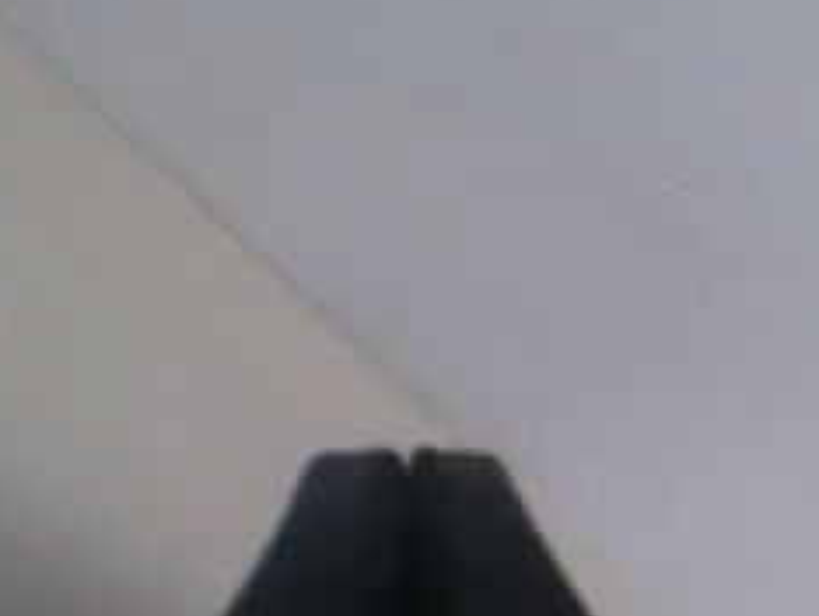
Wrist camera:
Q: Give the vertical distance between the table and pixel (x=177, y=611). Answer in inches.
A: Approx. 0.0 inches.
